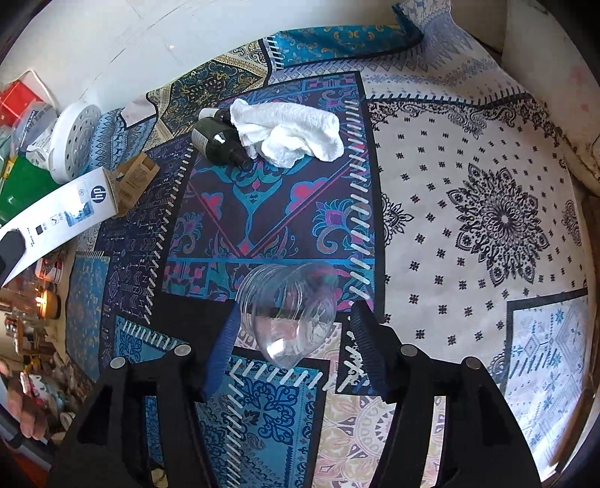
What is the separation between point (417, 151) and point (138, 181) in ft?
1.06

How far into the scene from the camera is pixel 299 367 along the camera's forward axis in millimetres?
142

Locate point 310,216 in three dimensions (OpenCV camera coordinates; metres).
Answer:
(0.013, -0.024, 0.174)

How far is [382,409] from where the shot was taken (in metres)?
0.12

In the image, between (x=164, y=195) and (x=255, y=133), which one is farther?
(x=164, y=195)

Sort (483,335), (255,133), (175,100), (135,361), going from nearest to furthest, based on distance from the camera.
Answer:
(483,335) → (255,133) → (135,361) → (175,100)

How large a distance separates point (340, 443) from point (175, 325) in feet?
0.56

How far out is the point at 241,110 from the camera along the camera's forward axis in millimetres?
172

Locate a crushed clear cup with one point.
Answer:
(289, 312)

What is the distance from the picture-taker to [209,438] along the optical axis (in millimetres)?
140

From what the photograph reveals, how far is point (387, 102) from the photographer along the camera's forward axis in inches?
7.45

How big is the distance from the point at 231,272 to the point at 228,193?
7.7 centimetres

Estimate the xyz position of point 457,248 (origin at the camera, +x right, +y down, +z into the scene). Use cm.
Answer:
(11.5, 0.0, 13.2)

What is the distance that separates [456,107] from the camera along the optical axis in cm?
16.3

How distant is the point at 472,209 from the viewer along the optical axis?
0.14m

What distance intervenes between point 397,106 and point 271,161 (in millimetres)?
142

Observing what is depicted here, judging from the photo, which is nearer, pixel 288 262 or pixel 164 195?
pixel 288 262

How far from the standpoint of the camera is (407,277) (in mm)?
139
